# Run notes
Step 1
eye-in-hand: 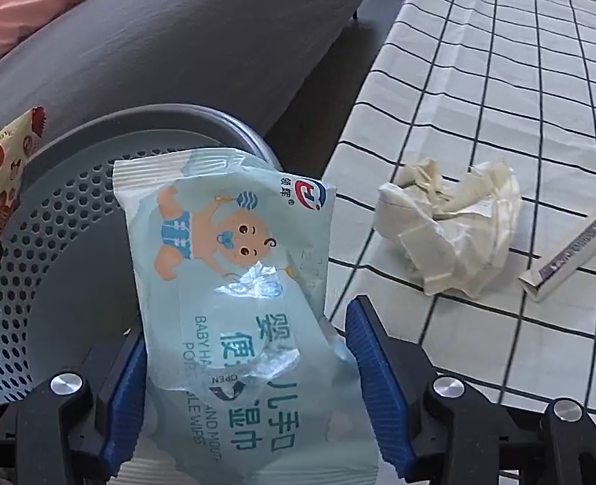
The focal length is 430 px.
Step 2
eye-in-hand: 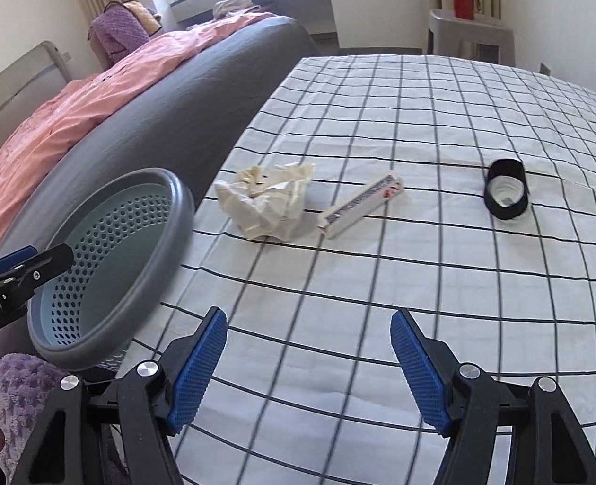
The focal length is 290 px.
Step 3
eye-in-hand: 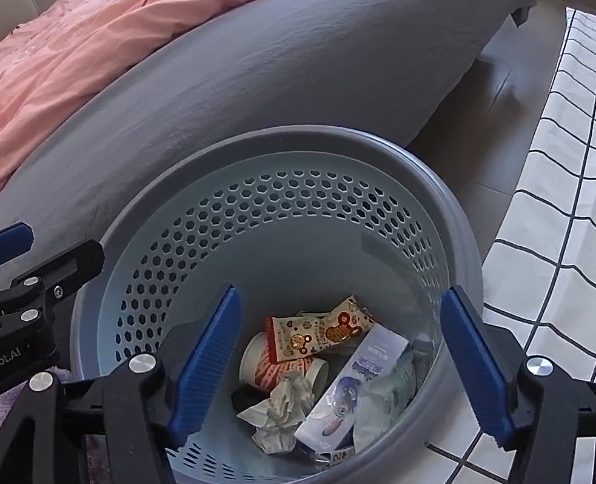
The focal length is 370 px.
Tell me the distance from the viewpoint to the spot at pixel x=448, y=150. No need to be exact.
0.88 m, roughly.
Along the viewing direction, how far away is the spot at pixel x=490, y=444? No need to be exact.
It's roughly 0.14 m from the lens.
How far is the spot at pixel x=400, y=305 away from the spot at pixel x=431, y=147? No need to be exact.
I'd say 0.68 m.
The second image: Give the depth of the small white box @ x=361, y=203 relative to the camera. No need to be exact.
The depth is 0.23 m.
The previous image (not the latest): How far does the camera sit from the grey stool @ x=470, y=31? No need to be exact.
Approximately 0.61 m.
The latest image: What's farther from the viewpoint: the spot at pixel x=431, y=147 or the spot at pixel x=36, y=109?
The spot at pixel x=431, y=147, by depth.
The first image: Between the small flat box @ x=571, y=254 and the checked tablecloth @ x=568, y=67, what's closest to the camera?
The small flat box, it seems.
